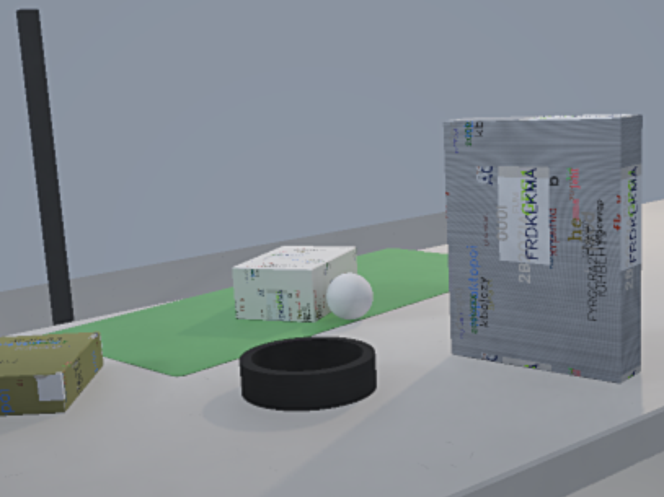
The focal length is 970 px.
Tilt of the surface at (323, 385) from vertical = 0 deg
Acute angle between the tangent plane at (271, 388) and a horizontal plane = 90 deg
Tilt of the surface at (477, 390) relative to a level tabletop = 0 deg
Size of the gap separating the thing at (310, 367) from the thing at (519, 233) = 3 inches
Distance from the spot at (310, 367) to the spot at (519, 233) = 7 inches
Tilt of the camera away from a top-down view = 80 deg
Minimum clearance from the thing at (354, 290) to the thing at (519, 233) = 5 inches
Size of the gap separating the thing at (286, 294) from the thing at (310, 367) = 5 inches
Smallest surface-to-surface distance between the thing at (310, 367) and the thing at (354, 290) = 5 inches
